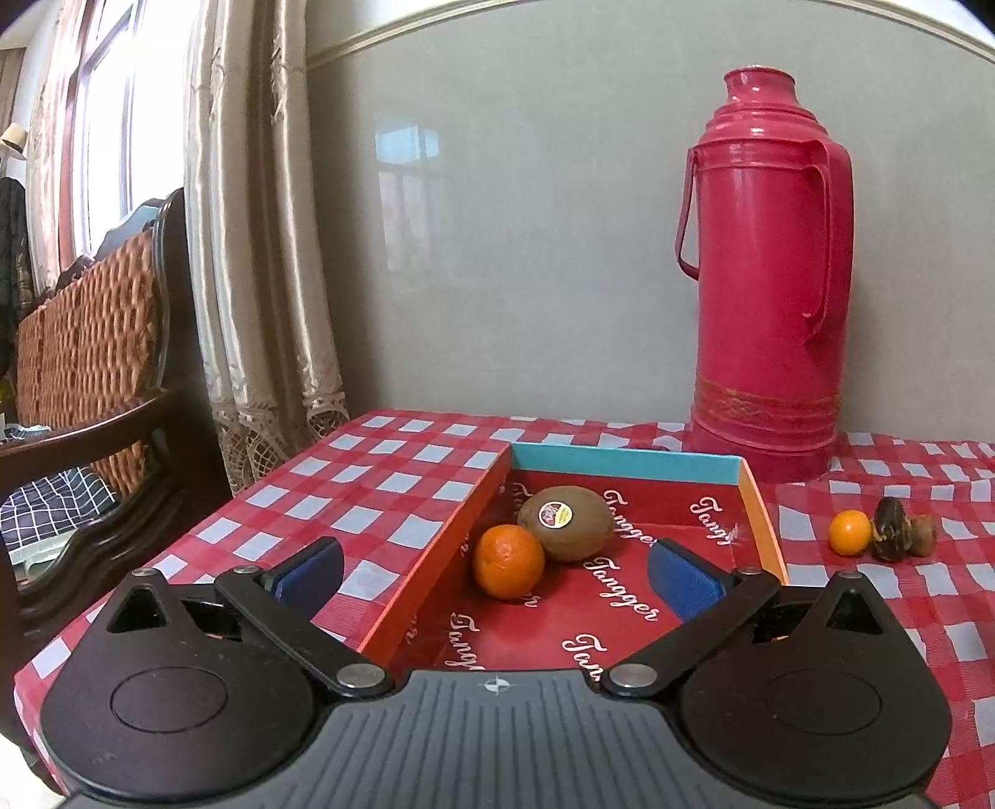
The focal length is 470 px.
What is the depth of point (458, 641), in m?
0.230
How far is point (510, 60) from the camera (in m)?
0.427
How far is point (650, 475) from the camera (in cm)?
30.7
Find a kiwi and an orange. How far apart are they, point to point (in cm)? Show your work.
Kiwi: at (571, 521), depth ≈ 26.7 cm
Orange: at (509, 560), depth ≈ 24.6 cm
Difference in the image plane ≈ 4.1 cm
Depth difference = 26.7 - 24.6 = 2.1 cm
Total distance = √(difference in the image plane² + depth difference²) = √(4.1² + 2.1²) = 4.6 cm
